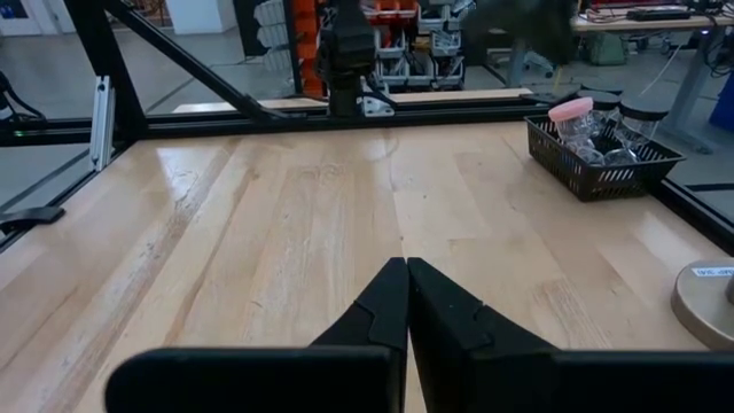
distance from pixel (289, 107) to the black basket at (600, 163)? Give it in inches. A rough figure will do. 21 inches
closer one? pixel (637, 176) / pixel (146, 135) pixel (637, 176)
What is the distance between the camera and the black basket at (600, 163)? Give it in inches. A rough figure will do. 17 inches
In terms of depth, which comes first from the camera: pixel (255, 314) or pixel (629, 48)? pixel (255, 314)
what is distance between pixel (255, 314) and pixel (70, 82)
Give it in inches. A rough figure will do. 160 inches
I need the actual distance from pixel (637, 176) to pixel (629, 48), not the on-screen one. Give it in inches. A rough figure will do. 176 inches
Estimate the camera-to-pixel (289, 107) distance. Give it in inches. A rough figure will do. 28 inches
